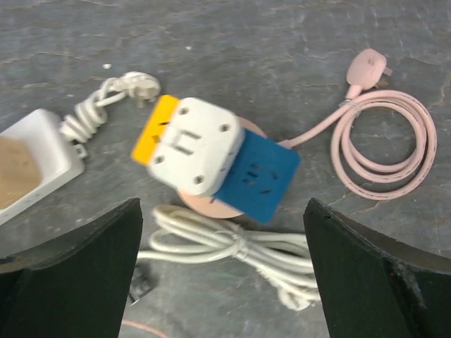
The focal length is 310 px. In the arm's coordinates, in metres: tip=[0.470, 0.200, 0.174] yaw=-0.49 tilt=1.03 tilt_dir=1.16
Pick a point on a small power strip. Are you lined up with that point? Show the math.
Small power strip: at (58, 156)
Going straight down, the gripper lands at: (237, 207)
Error right in the picture: about -0.190 m
Error up in the picture: about 0.052 m
Picture right, in the arm's axes = (cos(yaw), sin(yaw)) = (cos(-0.49), sin(-0.49)) = (0.882, -0.471)
Picture up, in the arm's axes = (-sin(yaw), cos(yaw)) = (0.471, 0.882)
Move = error right * picture right + error up * picture up = -0.190 * (0.882, -0.471) + 0.052 * (0.471, 0.882) = (-0.143, 0.135) m
Target = tip + move = (0.470, 0.200) + (-0.143, 0.135) = (0.327, 0.335) m
Distance to move = sqrt((-0.143)^2 + 0.135^2) = 0.197 m
Lined up (within 0.02 m)? 0.197 >= 0.02, so no
